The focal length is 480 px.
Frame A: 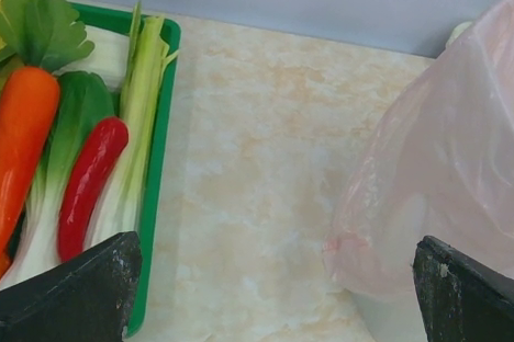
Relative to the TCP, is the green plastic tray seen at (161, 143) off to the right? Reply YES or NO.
NO
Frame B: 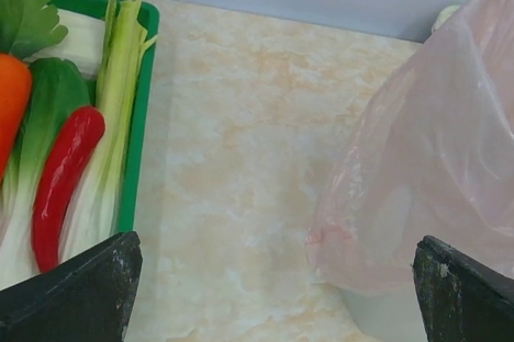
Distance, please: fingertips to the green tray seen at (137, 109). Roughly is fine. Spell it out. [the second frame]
Thirty-four centimetres
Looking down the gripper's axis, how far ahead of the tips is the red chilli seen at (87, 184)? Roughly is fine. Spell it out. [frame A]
Seventeen centimetres
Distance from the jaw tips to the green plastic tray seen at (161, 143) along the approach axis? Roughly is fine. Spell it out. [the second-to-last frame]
Twenty-five centimetres
